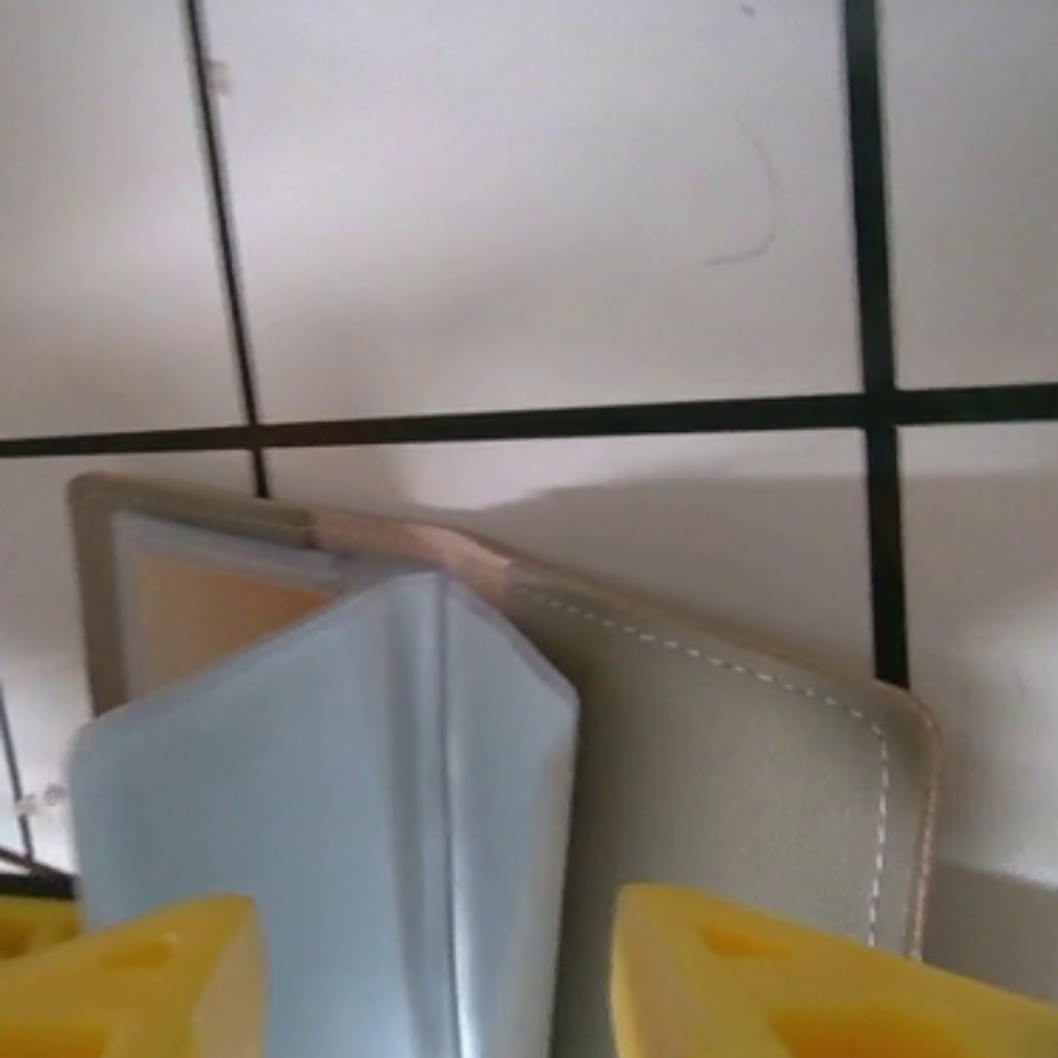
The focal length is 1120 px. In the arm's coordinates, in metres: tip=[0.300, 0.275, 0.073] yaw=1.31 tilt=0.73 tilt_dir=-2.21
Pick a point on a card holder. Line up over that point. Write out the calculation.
Card holder: pixel (762, 776)
Where the gripper would land: (749, 724)
Error right in the picture ≈ 0.002 m
Error up in the picture ≈ -0.007 m
Picture right, in the arm's axes = (cos(yaw), sin(yaw)) = (cos(1.31), sin(1.31)) = (0.258, 0.966)
Picture up, in the arm's axes = (-sin(yaw), cos(yaw)) = (-0.966, 0.258)
Move = error right · picture right + error up · picture up = 0.002 · (0.258, 0.966) + (-0.007) · (-0.966, 0.258) = (0.007, 0.000) m
Target = tip + move = (0.300, 0.275) + (0.007, 0.000) = (0.307, 0.275) m
Length of the move = √(0.007² + 0.000²) = 0.007 m
Lined up already (within 0.02 m)? 0.007 < 0.02, so yes
